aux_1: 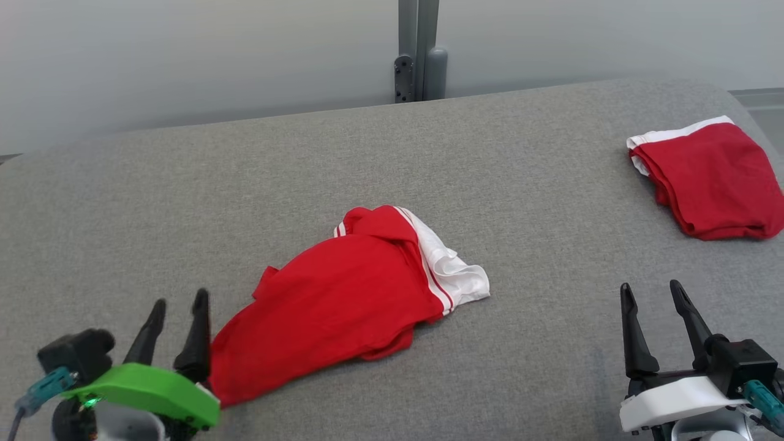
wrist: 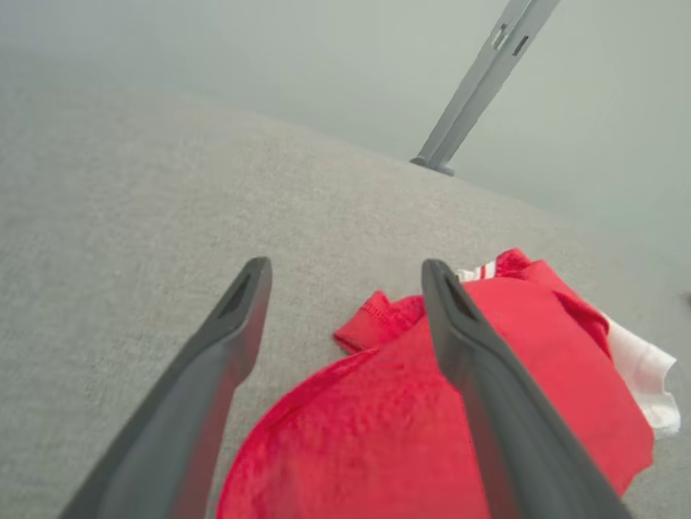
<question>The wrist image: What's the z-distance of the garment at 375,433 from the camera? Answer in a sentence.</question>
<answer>The depth of the garment at 375,433 is 17.5 cm.</answer>
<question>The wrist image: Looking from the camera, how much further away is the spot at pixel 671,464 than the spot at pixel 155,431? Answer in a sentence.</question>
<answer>The camera's distance to the spot at pixel 671,464 is greater than its distance to the spot at pixel 155,431 by 21.7 cm.</answer>
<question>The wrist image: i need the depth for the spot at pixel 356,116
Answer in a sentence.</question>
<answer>The camera sees the spot at pixel 356,116 at a depth of 69.5 cm.</answer>
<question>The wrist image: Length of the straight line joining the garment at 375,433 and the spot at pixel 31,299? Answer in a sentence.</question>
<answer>In the real scene, the garment at 375,433 and the spot at pixel 31,299 are separated by 18.6 cm, point to point.</answer>
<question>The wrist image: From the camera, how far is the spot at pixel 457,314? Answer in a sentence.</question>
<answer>In camera coordinates, the spot at pixel 457,314 has a depth of 8.7 cm.</answer>
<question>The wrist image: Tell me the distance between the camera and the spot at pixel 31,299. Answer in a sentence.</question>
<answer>The spot at pixel 31,299 sits 18.2 cm from the camera.</answer>
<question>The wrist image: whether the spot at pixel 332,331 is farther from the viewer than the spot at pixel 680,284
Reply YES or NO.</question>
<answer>NO.</answer>
